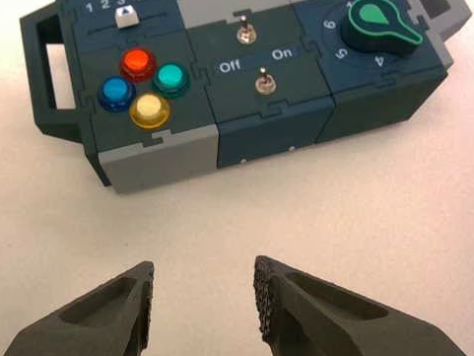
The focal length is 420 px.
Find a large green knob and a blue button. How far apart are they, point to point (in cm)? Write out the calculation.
Large green knob: pixel (375, 32), depth ≈ 33.2 cm
Blue button: pixel (117, 91), depth ≈ 34.4 cm
Offset across the image ≈ 21.2 cm
Depth offset = 34.4 − 33.2 = 1.2 cm
Straight-line distance = √(offset across the image² + depth offset²) = √(21.2² + 1.2²) = 21.2 cm
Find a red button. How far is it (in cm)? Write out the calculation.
Location: (138, 64)
Edge pixels: (120, 65), (156, 65)
Size in pixels = 156 − 120 = 36 px
True size ≈ 3.0 cm
Distance = focal length × true size / size in pixels = 420 × 3.0 / 36 = 35.0 cm
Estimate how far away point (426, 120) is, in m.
0.420
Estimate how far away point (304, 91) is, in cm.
34.2
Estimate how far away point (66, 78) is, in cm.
46.3
